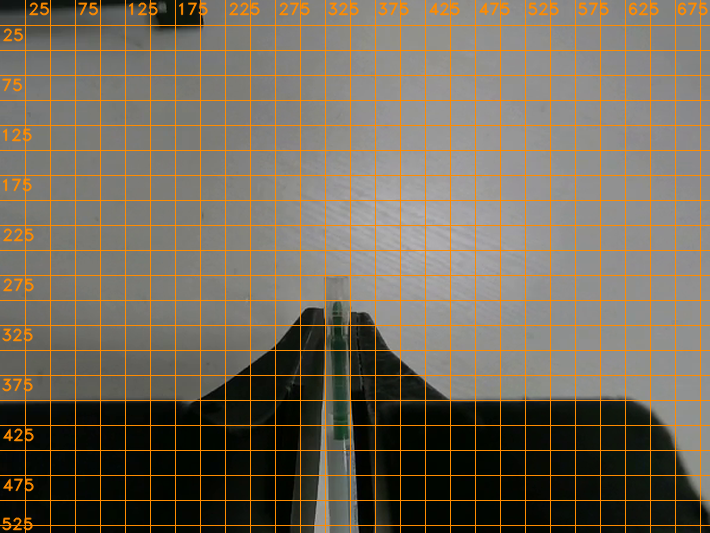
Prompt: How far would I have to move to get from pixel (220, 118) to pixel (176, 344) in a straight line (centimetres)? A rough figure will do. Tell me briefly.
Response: Approximately 10 centimeters.

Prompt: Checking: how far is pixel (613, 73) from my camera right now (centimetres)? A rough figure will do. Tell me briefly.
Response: 26 centimeters, roughly.

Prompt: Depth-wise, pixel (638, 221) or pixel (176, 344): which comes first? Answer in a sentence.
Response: Pixel (176, 344) is closer.

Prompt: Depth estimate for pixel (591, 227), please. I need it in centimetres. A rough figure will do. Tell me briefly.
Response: Close to 25 centimeters.

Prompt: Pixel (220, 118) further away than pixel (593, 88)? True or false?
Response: false

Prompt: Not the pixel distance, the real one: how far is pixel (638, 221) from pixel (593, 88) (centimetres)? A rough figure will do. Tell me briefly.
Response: Roughly 8 centimeters.

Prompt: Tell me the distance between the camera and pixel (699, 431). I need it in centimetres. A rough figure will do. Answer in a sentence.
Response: It's about 26 centimeters away.

